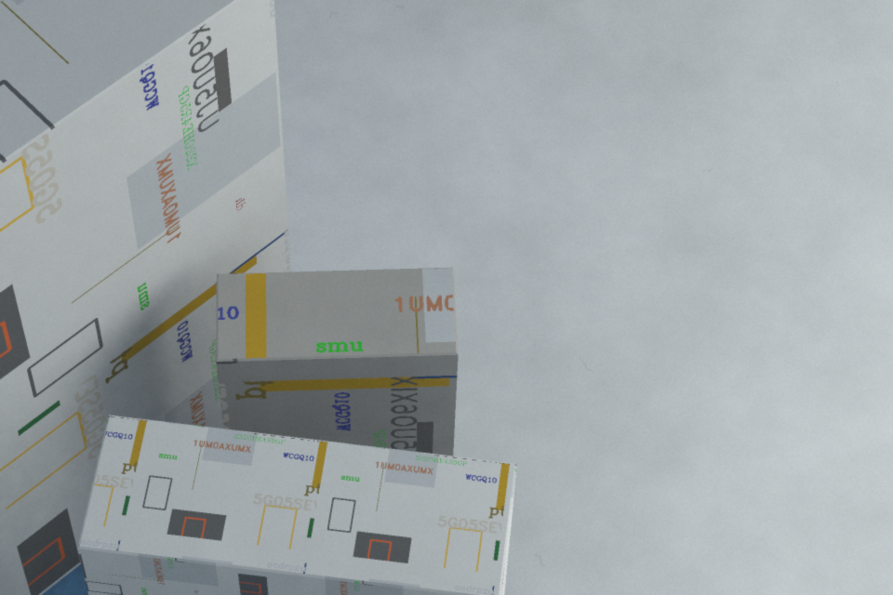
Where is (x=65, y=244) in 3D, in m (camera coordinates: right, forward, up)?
(-0.144, 0.896, 0.020)

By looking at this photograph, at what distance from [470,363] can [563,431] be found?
58mm

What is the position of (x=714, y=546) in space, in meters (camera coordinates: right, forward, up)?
(0.125, 1.099, -0.116)

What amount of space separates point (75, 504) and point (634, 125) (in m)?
0.37

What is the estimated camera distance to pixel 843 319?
1.17 meters

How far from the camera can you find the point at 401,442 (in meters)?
1.00

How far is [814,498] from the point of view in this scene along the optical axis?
111.4cm

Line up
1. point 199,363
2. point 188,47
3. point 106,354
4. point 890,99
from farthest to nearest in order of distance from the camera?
point 890,99 → point 199,363 → point 106,354 → point 188,47

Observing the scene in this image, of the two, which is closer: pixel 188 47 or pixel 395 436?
pixel 188 47

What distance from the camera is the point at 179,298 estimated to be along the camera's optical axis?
0.99m

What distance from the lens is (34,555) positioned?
3.433 ft

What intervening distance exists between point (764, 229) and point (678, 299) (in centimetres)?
6.3

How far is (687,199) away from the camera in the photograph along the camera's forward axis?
1.21 meters

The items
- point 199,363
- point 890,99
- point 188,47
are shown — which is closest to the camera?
point 188,47

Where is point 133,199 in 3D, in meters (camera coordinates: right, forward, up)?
(-0.120, 0.911, 0.038)

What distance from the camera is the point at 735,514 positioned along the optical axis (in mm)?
1108

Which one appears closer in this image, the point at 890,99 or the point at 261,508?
the point at 261,508

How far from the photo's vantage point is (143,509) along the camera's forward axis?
0.89 metres

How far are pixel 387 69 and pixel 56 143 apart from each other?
0.42 meters

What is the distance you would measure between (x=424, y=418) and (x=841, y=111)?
36.2cm

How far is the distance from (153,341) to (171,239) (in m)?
0.06

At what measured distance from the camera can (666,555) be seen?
1096mm

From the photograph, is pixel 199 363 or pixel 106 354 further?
pixel 199 363
